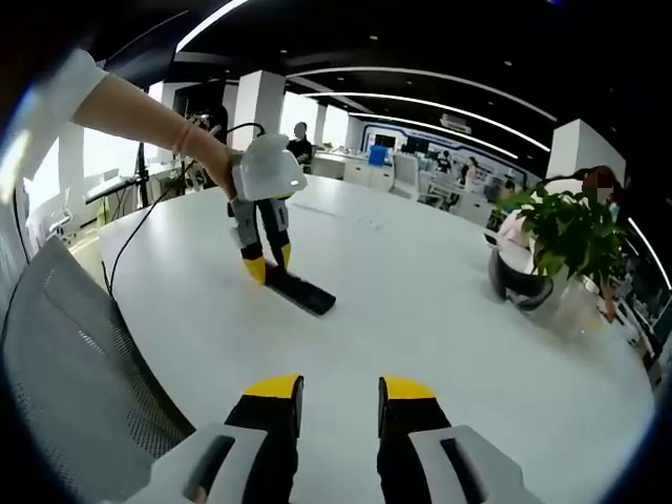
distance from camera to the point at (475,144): 160 in
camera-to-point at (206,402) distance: 6 in
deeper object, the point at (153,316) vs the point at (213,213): the point at (213,213)
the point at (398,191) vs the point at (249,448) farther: the point at (398,191)
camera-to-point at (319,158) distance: 115 in
